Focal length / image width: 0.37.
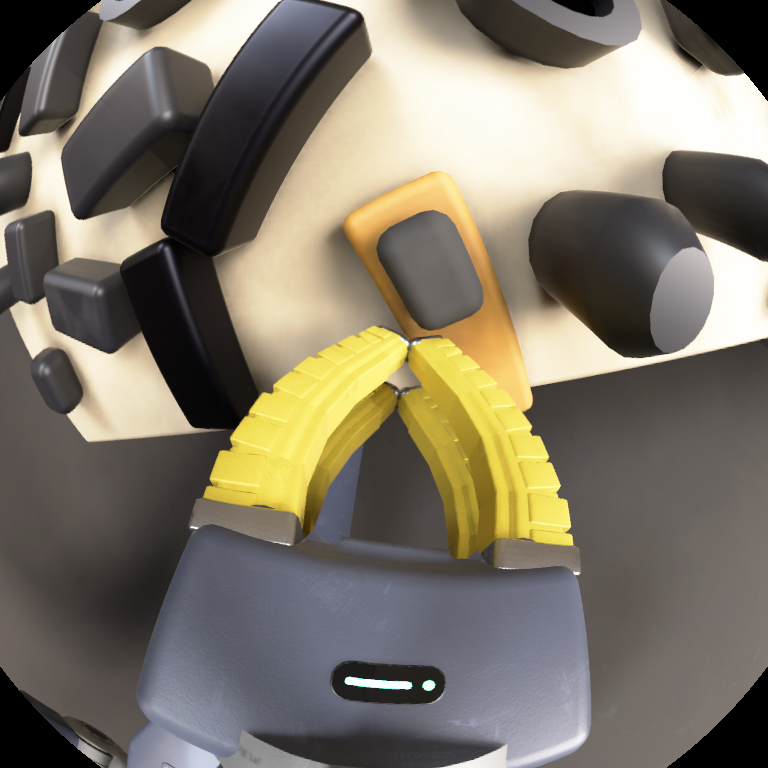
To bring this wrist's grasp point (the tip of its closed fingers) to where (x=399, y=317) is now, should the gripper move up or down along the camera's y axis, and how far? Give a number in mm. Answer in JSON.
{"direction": "up", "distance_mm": 28}

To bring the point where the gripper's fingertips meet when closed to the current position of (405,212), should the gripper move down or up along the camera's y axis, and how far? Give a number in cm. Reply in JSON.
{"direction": "up", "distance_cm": 7.2}

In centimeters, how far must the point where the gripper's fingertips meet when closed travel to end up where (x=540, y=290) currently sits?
10.2

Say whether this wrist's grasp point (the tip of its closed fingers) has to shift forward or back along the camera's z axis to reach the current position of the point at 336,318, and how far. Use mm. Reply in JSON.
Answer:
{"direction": "forward", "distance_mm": 30}

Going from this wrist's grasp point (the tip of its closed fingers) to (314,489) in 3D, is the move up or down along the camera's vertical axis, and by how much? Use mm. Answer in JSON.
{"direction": "down", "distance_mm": 44}

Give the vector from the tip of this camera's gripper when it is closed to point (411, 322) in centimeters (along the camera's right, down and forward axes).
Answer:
(0.5, -2.6, 0.1)

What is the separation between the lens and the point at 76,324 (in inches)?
5.04

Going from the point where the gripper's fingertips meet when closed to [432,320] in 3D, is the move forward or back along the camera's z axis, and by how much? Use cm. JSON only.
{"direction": "back", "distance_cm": 2.9}

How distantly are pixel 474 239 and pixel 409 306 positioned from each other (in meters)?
0.05

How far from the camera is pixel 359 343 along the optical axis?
0.12 m

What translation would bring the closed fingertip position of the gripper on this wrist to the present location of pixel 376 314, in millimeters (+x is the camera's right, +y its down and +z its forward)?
(-14, -36, 27)

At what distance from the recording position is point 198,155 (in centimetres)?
7.8

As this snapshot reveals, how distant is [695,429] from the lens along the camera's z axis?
0.60 meters

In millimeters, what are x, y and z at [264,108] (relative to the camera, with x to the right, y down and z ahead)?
(-47, -108, 69)

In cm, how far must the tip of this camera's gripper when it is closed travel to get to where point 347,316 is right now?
5.7

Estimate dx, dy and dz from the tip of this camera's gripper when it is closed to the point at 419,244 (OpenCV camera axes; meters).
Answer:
(0.004, -0.046, -0.048)

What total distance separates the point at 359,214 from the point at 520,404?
0.488 feet

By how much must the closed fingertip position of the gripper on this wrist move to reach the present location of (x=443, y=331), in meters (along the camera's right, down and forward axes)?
(0.022, -0.022, 0.003)

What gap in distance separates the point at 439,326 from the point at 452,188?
0.07m

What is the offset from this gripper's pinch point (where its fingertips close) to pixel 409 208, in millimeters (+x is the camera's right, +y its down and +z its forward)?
(2, -73, -33)
